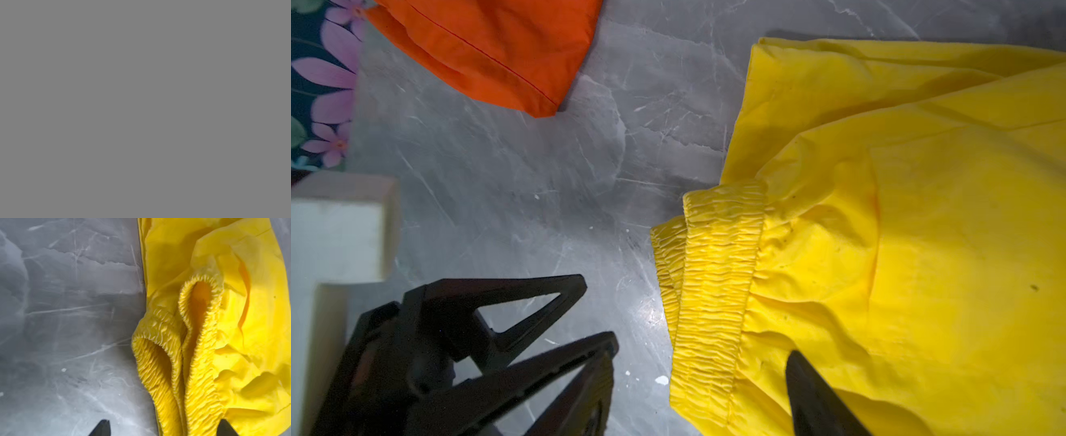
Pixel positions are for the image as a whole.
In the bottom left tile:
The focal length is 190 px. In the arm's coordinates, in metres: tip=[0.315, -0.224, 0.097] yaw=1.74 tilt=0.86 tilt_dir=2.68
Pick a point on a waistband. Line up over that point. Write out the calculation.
Waistband: at (200, 357)
Spot straight below the gripper: (107, 402)
Error right in the picture ≈ 0.050 m
Error up in the picture ≈ 0.036 m
Picture right, in the arm's axes = (cos(yaw), sin(yaw)) = (cos(1.74), sin(1.74)) = (-0.168, 0.986)
Picture up, in the arm's axes = (-sin(yaw), cos(yaw)) = (-0.986, -0.168)
Move = error right · picture right + error up · picture up = 0.050 · (-0.168, 0.986) + 0.036 · (-0.986, -0.168) = (-0.044, 0.043) m
New position = tip + move = (0.315, -0.224) + (-0.044, 0.043) = (0.271, -0.181) m
Distance to move = √((-0.044)² + 0.043²) = 0.062 m
Lined up to begin with (within 0.02 m)? 0.062 ≥ 0.02, so no
